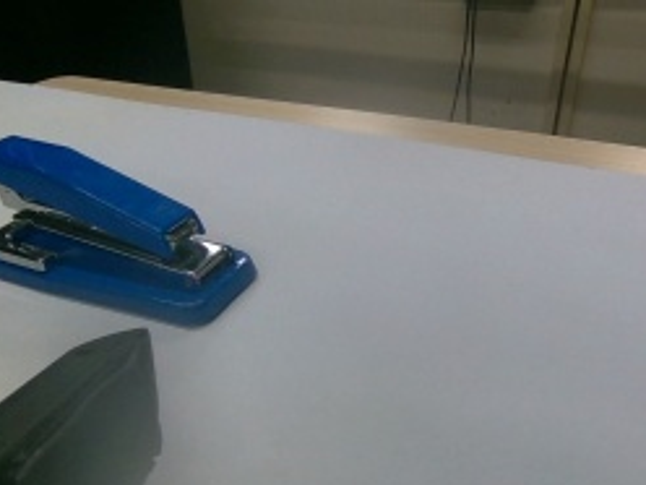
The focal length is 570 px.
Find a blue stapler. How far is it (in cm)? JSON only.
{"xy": [100, 243], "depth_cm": 25.3}
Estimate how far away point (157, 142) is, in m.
0.408
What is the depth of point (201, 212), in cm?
32.3
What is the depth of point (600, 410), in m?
0.197
